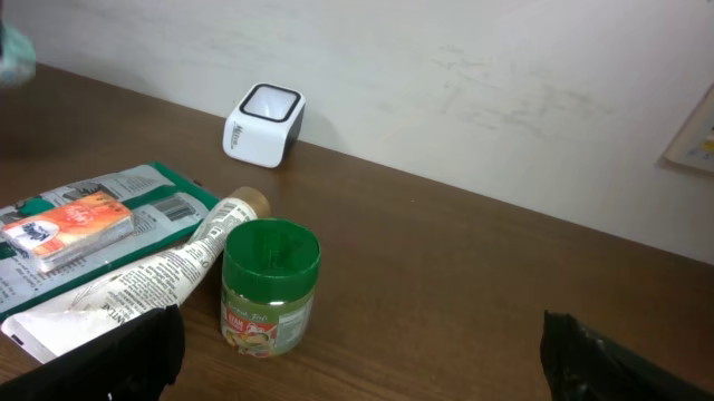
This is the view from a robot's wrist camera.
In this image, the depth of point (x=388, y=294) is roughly 0.358 m.
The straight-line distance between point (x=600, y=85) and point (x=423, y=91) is 0.251 m.
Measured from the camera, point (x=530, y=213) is 0.603 m away.
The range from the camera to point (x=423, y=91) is 0.571 m.
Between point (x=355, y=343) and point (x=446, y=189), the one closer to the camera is point (x=355, y=343).
